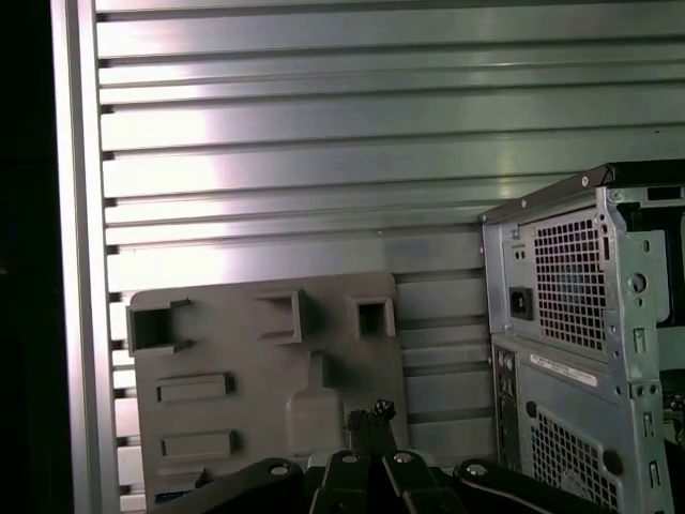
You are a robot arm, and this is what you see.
- Guess how far the spot at [155, 321] is from the lens. Use cm. A rough figure will do. Write numbers in words.
- Thirty-four centimetres.
- What is the depth value of the spot at [191, 431], in cm? A rough figure will do. Write numbers in words.
- Thirty-four centimetres.
- dist the spot at [101, 134] to the spot at [539, 454], in cm? A rough figure will do. Write numbers in words.
- Forty-two centimetres.
- camera to the spot at [539, 454] longer than camera to the spot at [581, 431]? Reply YES or NO.
- YES.
- How far does the camera sit from the spot at [101, 134], in cm? A rough figure will do. Write numbers in words.
- Thirty-six centimetres.
- the depth at the spot at [194, 483], in cm? A rough figure will do. Write numbers in words.
- Thirty-two centimetres.
- Based on this photo, what's the distance between the spot at [581, 431] and the spot at [194, 483], in cm? A rough figure will do. Write numbers in words.
- Twenty-seven centimetres.
